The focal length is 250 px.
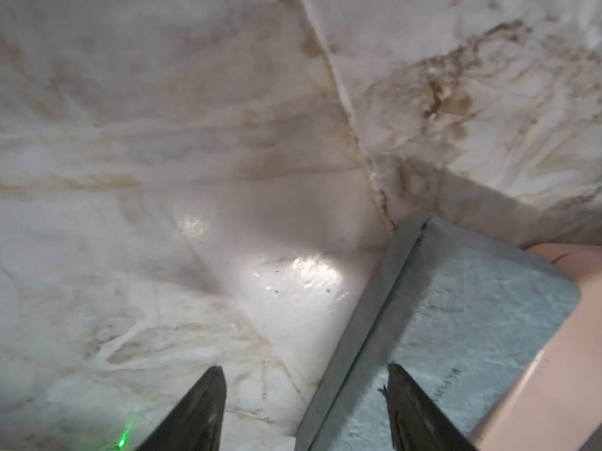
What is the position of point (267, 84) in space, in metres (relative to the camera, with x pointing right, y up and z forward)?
(-0.012, 0.045, 0.089)

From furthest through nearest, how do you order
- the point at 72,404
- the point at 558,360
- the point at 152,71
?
the point at 72,404 > the point at 558,360 > the point at 152,71

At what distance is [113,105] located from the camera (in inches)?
3.47

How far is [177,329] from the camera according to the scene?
12.3cm

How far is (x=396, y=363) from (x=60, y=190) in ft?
0.47

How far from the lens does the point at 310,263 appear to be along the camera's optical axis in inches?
4.55

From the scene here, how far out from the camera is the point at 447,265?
0.09 m

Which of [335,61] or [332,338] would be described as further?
[332,338]

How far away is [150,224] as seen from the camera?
10.4cm

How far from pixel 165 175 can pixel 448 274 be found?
0.355ft

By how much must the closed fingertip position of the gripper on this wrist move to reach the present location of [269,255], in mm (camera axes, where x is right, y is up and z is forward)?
(-16, 40, 18)

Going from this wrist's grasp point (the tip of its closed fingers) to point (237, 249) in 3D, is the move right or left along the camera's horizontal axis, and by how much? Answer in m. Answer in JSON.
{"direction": "left", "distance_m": 0.030}

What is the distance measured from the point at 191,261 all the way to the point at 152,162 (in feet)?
0.13

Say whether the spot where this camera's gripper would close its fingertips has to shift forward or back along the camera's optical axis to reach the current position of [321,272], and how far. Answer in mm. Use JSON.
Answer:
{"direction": "forward", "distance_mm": 24}

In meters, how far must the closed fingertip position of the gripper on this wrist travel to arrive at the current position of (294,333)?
0.04

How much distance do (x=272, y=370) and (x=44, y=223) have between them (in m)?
0.12

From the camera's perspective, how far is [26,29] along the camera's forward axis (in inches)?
3.13

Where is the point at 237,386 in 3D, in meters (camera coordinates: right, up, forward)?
(-0.035, -0.085, 0.140)

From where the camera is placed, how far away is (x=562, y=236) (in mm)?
120

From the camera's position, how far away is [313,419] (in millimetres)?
141

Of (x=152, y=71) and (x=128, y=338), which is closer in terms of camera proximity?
(x=152, y=71)

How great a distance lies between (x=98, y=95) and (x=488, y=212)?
158 mm

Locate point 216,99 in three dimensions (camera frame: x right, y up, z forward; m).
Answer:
(-0.029, 0.041, 0.090)

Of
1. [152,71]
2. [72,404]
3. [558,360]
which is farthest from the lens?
[72,404]

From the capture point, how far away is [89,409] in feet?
0.45

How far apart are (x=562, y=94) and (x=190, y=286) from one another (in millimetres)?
168

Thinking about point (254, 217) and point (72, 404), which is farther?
point (72, 404)
